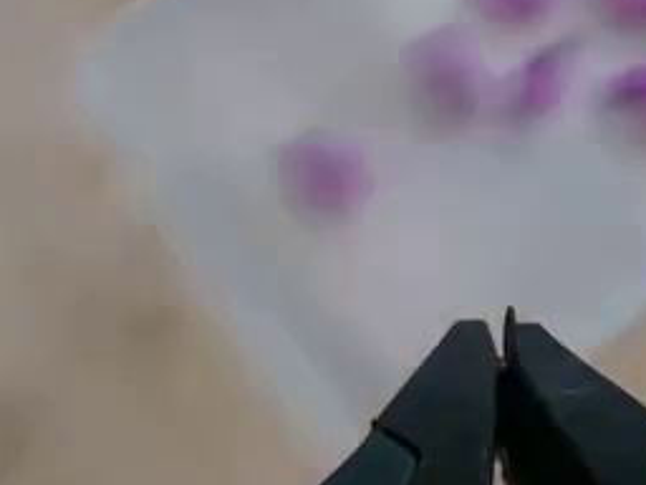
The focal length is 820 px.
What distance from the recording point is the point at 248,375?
290 mm

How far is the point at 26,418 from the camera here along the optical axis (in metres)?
0.303

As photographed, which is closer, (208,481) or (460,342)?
(460,342)

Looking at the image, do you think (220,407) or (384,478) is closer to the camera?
(384,478)

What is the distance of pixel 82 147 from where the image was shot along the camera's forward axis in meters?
0.354

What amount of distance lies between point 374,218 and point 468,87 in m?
0.066

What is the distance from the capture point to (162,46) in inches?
14.56

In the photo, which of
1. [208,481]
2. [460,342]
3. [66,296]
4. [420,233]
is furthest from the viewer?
[66,296]

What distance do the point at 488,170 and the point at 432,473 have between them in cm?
24.5

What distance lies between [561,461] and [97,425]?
244mm

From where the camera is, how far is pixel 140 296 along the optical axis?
0.314 metres

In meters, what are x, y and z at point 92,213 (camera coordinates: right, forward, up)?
(-0.089, 0.337, 0.011)

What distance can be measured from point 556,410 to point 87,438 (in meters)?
0.244

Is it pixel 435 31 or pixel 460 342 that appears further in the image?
pixel 435 31

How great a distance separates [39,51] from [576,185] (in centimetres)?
24.6

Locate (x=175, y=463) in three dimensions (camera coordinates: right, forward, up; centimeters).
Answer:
(-4.8, 28.2, -7.3)

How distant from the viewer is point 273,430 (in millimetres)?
278

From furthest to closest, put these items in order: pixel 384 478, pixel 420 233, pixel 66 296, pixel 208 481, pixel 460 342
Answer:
pixel 66 296 → pixel 420 233 → pixel 208 481 → pixel 460 342 → pixel 384 478

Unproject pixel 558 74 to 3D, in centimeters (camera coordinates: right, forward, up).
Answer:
(9.0, 30.5, 6.4)

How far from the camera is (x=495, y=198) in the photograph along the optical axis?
295 mm

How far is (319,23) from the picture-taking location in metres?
0.354

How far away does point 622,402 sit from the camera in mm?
79
